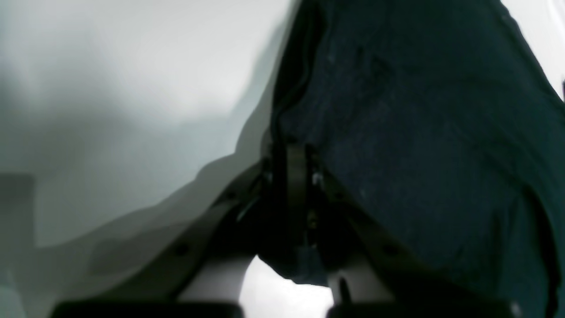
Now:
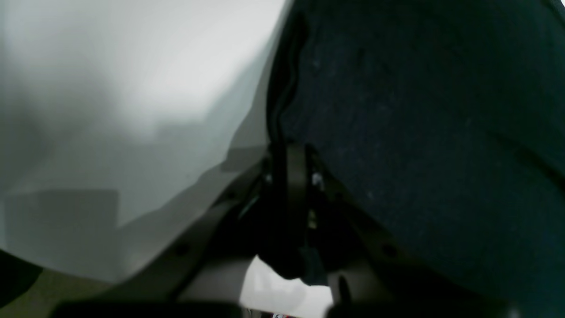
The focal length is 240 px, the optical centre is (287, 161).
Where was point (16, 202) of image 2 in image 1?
out of view
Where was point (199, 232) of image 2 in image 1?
on the gripper
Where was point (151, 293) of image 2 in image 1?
on the gripper
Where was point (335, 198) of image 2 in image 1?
on the gripper
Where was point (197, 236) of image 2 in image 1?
on the gripper
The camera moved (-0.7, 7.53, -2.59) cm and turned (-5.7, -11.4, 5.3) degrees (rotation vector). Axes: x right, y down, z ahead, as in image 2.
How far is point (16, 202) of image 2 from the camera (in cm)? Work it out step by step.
Same point in image 1: out of view, so can't triangulate
Estimated depth ≈ 11.6 cm
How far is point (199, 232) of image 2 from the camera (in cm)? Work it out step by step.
Same point in image 1: it moves with the camera, so can't triangulate
Estimated depth ≈ 6.8 cm
